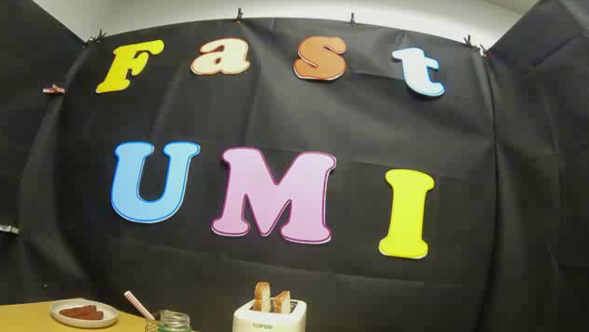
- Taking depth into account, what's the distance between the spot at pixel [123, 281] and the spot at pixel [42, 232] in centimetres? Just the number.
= 52.5
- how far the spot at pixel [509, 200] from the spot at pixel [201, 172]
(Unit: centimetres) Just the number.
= 100.3
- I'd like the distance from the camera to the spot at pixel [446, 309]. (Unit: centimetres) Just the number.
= 72.2
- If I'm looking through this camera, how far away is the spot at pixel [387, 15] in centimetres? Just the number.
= 124.3
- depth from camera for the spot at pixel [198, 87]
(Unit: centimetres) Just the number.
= 107.5
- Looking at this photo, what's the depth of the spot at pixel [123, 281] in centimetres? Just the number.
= 83.1
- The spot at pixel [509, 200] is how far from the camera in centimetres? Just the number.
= 80.7
